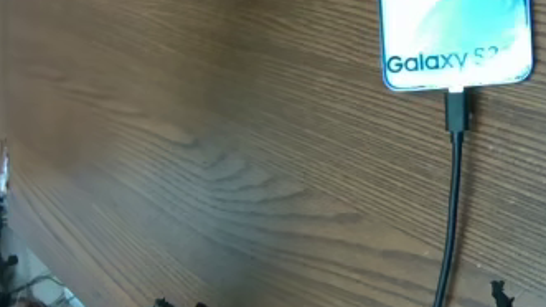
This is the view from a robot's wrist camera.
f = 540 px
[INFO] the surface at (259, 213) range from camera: 41.3 centimeters
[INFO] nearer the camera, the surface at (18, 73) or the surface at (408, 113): the surface at (408, 113)
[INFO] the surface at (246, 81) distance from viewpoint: 40.8 centimeters
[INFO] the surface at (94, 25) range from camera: 58.7 centimeters
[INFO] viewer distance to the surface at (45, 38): 68.7 centimeters
